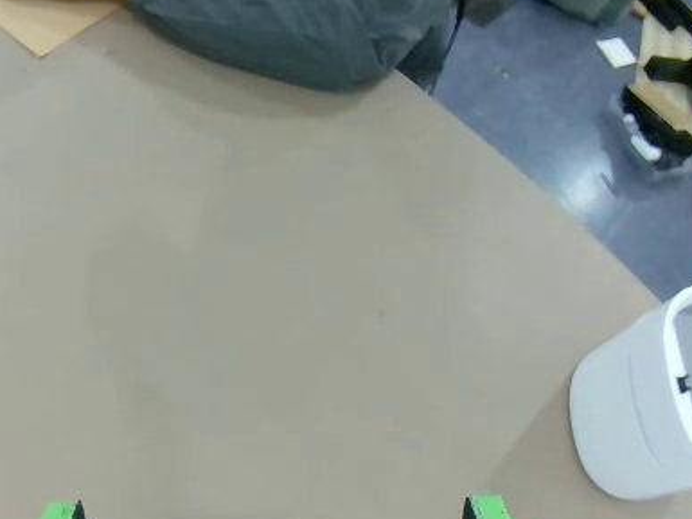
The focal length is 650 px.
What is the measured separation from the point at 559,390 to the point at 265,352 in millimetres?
238

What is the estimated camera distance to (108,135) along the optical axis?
534mm

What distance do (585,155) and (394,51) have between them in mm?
1403

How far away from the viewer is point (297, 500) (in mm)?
431

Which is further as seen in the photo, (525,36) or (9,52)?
(525,36)

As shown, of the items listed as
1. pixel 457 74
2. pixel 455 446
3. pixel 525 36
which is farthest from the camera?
pixel 525 36

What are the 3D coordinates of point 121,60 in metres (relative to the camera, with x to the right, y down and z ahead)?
(-0.207, -0.193, 0.574)

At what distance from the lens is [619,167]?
1.807m

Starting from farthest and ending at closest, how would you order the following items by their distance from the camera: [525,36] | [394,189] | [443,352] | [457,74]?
[525,36]
[457,74]
[394,189]
[443,352]

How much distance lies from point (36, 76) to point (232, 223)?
24.9cm

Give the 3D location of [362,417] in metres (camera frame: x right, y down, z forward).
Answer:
(0.013, 0.114, 0.465)

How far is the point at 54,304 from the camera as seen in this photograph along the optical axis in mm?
461

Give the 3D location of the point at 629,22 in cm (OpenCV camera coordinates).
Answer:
(104.2, -88.1, 213.9)

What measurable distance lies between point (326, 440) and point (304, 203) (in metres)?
0.194

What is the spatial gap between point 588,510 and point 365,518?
0.594 ft

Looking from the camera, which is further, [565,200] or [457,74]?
[457,74]

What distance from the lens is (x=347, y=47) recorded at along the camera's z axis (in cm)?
53.7

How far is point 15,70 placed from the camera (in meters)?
0.551

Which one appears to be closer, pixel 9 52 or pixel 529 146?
pixel 9 52

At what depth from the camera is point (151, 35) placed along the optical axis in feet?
1.945

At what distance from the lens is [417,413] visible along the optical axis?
47.4 cm

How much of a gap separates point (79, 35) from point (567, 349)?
0.534 m

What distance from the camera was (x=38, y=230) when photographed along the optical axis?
0.485 m
